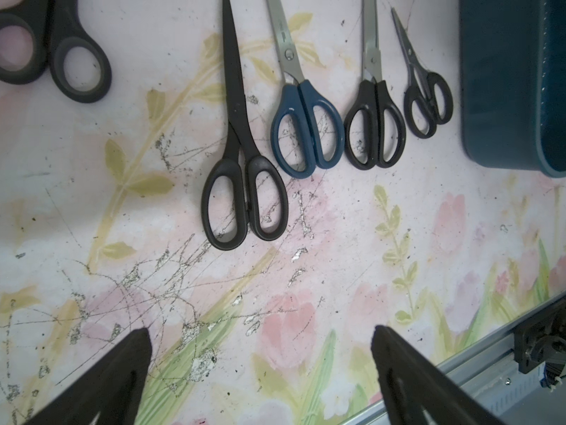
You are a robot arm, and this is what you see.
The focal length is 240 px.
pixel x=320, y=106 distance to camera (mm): 208
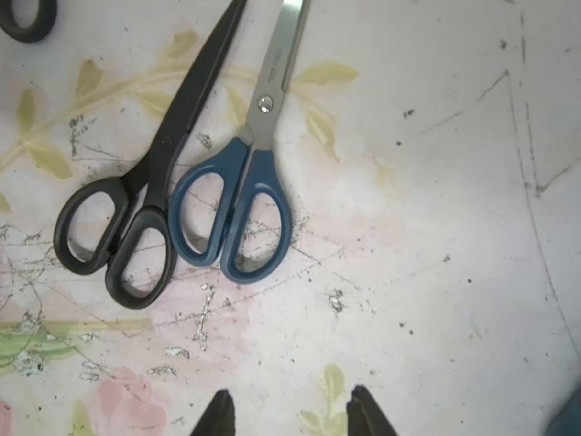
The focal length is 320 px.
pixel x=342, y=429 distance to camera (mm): 205
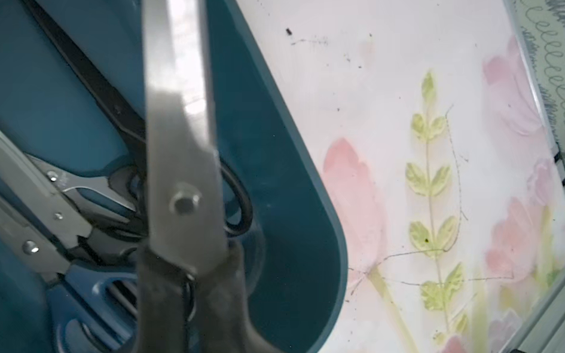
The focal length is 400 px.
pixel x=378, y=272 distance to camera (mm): 330
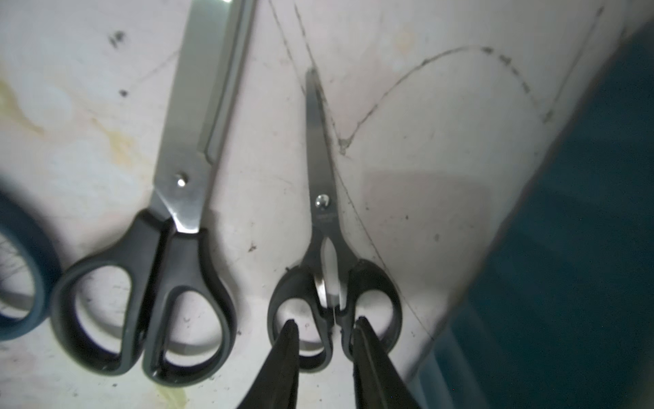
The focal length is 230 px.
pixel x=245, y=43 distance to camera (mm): 70
